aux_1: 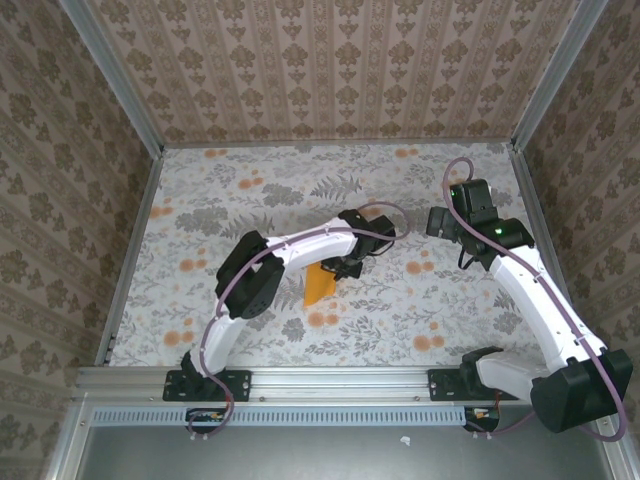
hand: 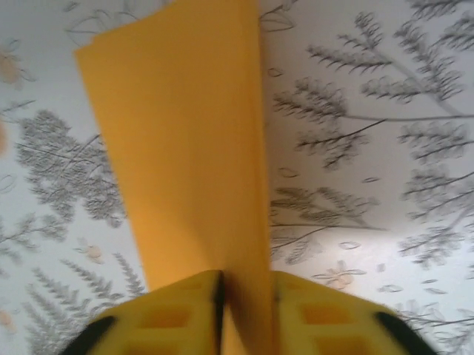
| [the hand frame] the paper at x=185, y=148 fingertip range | 60 mm |
